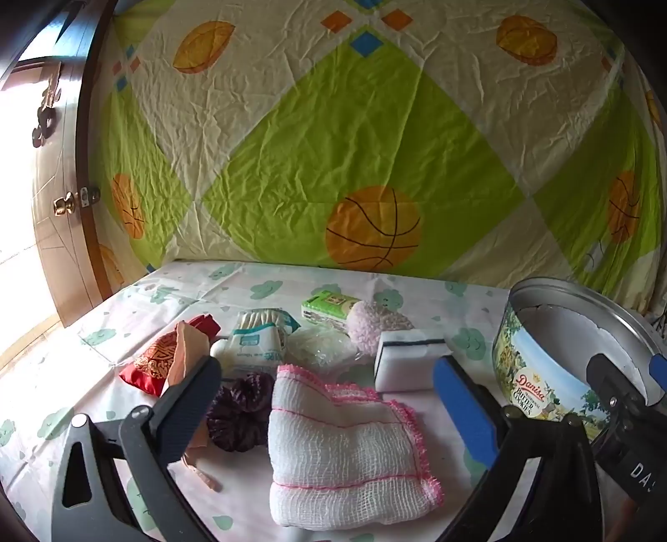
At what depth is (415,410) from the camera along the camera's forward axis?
184mm

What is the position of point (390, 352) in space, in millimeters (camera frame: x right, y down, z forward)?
(48, 49, 179)

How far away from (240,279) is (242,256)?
58mm

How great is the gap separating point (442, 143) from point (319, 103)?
180 mm

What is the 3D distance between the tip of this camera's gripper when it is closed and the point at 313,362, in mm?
97

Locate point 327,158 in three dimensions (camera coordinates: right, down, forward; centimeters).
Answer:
(0.3, -18.0, 33.0)

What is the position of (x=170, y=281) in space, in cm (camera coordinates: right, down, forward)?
(-29.4, -0.6, 41.9)

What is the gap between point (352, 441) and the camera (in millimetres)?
135

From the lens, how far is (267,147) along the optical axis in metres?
0.340

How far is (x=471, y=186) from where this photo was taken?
0.302 metres

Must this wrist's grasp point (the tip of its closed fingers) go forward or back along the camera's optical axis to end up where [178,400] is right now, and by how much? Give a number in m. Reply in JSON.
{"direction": "back", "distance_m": 0.061}

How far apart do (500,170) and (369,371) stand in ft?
1.076

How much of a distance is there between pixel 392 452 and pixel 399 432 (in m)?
0.023

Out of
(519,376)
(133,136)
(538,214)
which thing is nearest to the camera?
(519,376)

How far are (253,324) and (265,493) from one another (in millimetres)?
160

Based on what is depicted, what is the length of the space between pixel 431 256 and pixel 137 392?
0.434 m

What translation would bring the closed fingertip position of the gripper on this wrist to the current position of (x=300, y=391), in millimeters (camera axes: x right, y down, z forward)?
(-16, 32, 18)

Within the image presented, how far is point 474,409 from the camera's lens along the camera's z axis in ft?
0.229

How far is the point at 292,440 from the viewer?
12.4 cm

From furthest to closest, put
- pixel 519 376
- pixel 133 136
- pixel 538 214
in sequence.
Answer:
pixel 133 136
pixel 538 214
pixel 519 376

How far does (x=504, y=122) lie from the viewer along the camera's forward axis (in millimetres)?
240

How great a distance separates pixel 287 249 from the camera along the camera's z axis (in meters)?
0.423

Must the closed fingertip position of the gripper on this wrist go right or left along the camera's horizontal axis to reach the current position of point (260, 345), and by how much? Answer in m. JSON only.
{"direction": "left", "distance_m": 0.056}

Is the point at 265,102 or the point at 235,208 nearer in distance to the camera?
the point at 265,102

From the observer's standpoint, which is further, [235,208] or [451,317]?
[235,208]

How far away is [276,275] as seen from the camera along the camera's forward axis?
0.435 meters
